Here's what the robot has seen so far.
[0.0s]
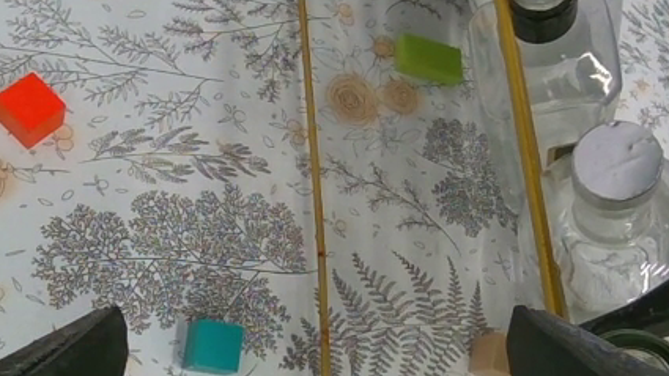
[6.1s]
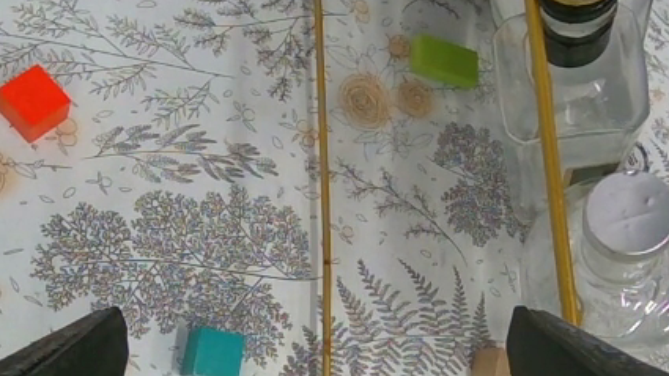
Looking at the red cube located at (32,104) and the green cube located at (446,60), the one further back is the green cube.
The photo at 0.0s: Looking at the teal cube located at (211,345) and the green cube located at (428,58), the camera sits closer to the teal cube.
